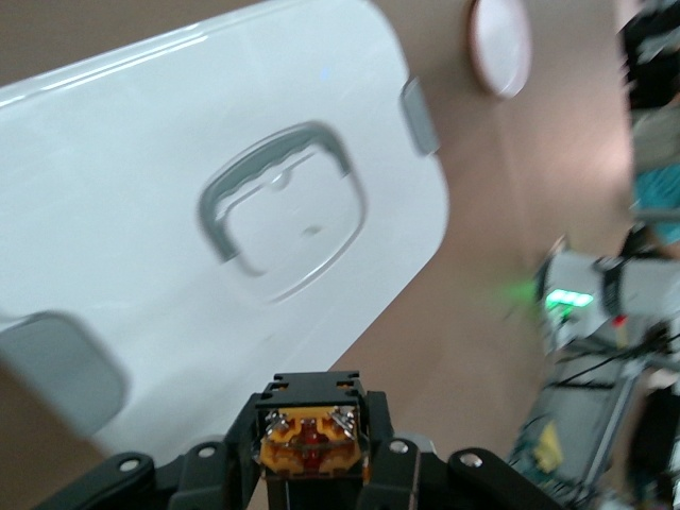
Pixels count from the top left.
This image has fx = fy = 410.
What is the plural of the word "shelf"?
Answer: Shelves.
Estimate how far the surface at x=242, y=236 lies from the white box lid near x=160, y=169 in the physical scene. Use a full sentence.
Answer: The segment joining the white box lid near x=160, y=169 and the surface at x=242, y=236 has a length of 0.060 meters.
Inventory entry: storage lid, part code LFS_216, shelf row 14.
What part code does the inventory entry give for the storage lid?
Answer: The part code given is LFS_216.
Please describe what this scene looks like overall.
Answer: A large white plastic lid with a grey handle and grey clips fills much of the view, above a brown surface. A pale round item sits near the top, and black gripper parts with an orange-and-red component are at the bottom. On the right, a blurry background shows equipment with a glowing green light and cables.
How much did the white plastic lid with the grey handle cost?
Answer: Can't tell from the photo.
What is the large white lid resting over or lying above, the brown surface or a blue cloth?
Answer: The brown surface.
